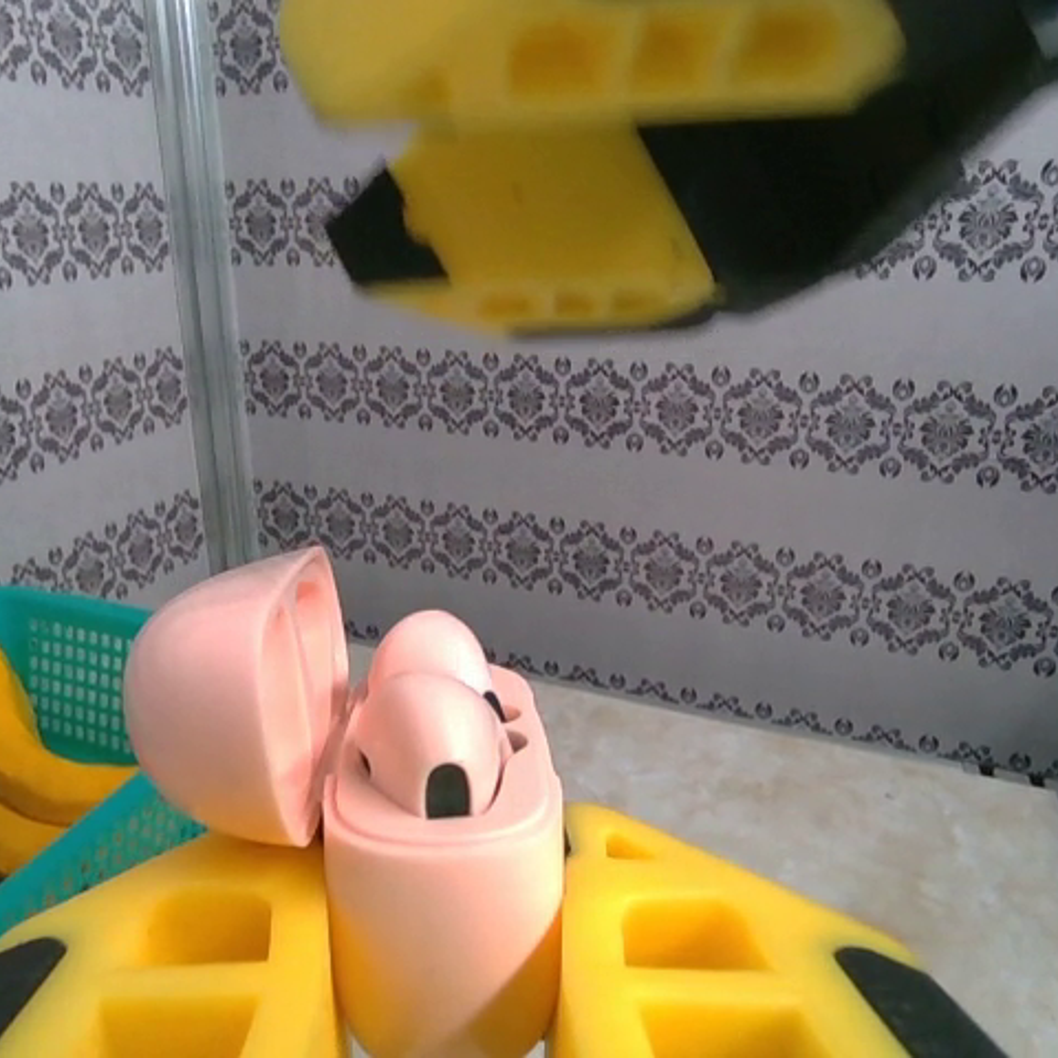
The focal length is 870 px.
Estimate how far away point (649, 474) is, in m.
0.673
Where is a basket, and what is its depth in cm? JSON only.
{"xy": [67, 640], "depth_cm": 58.2}
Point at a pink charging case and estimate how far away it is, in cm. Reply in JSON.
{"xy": [424, 770], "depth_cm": 6.6}
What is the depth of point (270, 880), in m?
0.069
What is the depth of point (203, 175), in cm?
72.7
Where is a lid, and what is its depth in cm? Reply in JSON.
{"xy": [239, 671], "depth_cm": 6.6}
